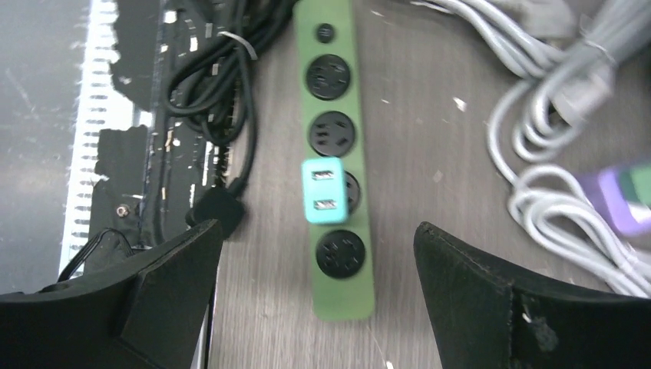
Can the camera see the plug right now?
yep
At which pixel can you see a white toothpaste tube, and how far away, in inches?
This photo doesn't show any white toothpaste tube.
